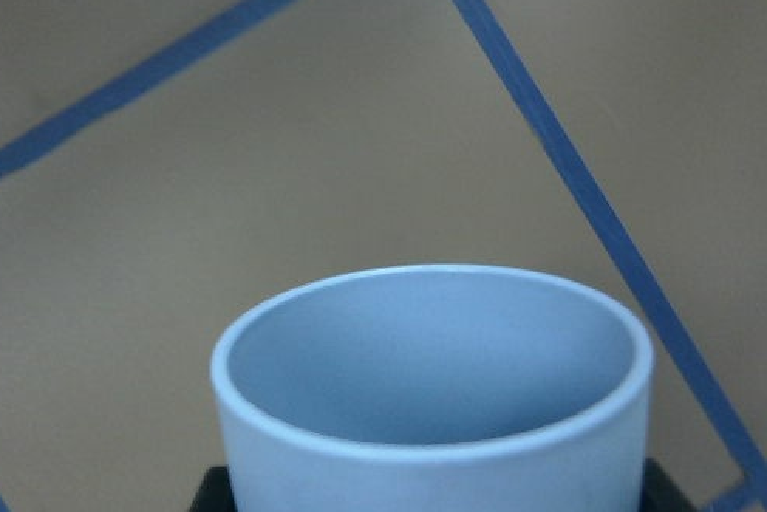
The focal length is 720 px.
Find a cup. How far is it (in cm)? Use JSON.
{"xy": [436, 423], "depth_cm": 18.6}
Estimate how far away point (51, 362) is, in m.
0.254
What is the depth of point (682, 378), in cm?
27.1
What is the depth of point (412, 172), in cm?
26.3
